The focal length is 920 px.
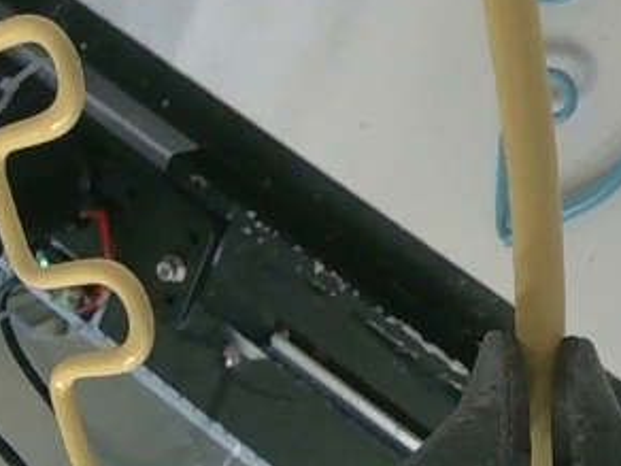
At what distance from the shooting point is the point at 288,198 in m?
0.463

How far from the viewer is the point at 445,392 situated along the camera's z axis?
16.92 inches

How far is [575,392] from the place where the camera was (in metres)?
0.109

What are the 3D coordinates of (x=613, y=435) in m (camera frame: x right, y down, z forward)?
(0.032, 0.022, 0.094)

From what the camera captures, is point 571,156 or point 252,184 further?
point 252,184

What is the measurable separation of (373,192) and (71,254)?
18.0 cm

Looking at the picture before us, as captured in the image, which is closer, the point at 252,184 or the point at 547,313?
the point at 547,313

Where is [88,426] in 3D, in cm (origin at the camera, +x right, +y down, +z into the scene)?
(-12.2, 11.2, 57.5)

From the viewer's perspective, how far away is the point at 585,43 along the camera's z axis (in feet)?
1.147

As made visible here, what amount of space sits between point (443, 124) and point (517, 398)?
0.296m

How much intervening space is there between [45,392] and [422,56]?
0.314m

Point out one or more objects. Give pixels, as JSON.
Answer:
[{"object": "yellow hanger", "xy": [513, 54]}]

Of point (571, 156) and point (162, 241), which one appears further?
point (162, 241)

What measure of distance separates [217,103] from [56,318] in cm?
16.8

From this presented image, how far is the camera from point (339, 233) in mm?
449

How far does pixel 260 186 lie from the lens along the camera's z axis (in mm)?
472

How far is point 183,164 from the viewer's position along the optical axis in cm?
48.1

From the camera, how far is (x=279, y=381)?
48.0cm
